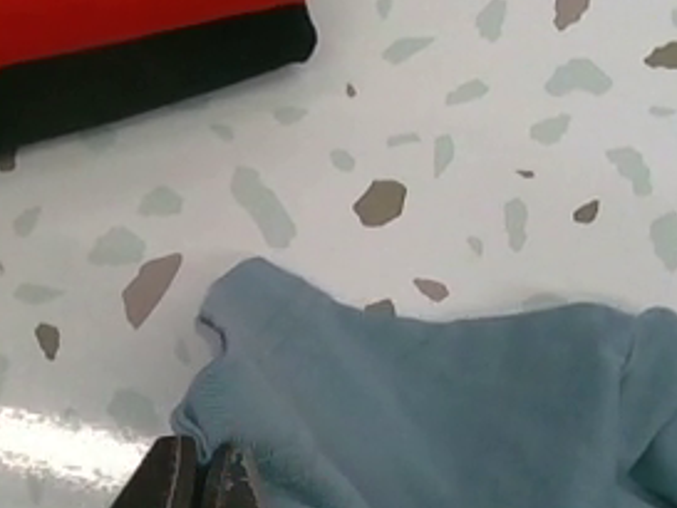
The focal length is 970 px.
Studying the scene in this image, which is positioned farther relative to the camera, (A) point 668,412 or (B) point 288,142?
(B) point 288,142

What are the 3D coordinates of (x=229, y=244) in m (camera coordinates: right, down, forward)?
(-0.036, -0.003, 0.312)

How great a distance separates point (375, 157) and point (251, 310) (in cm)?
7.0

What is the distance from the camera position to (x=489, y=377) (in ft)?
0.964

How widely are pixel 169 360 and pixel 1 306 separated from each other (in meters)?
0.057

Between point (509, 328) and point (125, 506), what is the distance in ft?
0.664

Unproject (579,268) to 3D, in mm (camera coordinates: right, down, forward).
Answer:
(76, 5, 316)

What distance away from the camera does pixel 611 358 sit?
289mm

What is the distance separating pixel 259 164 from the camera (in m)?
0.322

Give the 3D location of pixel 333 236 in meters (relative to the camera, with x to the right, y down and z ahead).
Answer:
(-0.002, -0.005, 0.315)

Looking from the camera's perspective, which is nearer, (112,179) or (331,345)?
(331,345)

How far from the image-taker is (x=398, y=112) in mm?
331

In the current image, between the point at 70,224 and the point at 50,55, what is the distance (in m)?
0.056

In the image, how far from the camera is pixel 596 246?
0.319 m

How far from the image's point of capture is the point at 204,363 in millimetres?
298

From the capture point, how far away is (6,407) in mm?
289

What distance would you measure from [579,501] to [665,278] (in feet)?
0.269

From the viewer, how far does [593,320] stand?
293 millimetres

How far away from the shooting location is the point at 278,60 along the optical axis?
12.46 inches

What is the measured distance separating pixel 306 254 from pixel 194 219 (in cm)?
3.8
